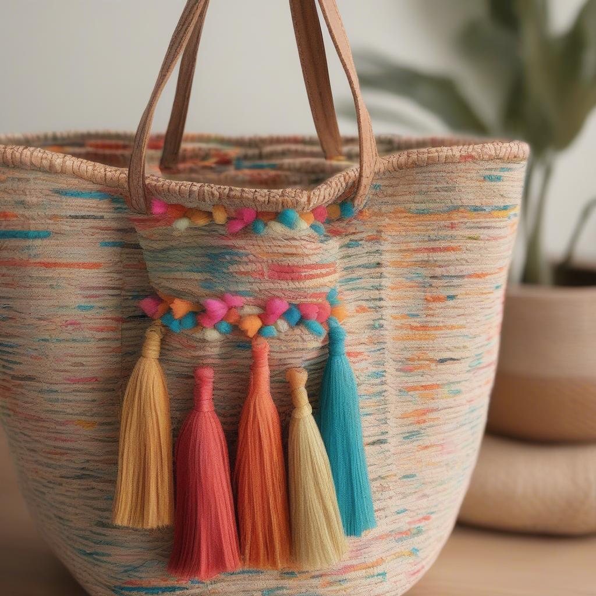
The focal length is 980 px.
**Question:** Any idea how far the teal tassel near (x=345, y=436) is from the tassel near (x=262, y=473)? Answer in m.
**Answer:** 0.061

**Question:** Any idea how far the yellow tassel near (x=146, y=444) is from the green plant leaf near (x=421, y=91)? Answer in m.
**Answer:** 0.493

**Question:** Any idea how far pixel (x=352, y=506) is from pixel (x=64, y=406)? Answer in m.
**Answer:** 0.213

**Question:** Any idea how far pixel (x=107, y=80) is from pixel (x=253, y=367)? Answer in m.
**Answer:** 0.542

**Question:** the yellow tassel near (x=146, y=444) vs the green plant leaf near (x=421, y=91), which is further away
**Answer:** green plant leaf

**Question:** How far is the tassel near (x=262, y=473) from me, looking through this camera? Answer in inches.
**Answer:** 25.9

